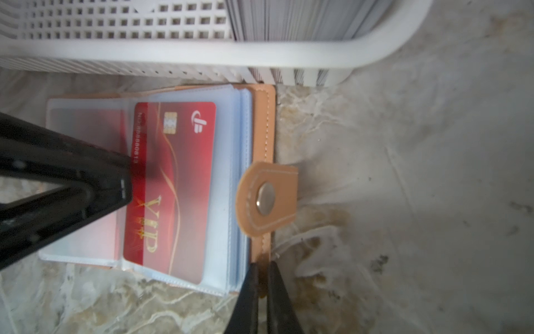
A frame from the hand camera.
the red credit card at (173, 127) lateral offset from jaws (cm; use signs: + is right) ... -5
the red credit card at (173, 127) approach depth from the gripper tips (cm) ... 4
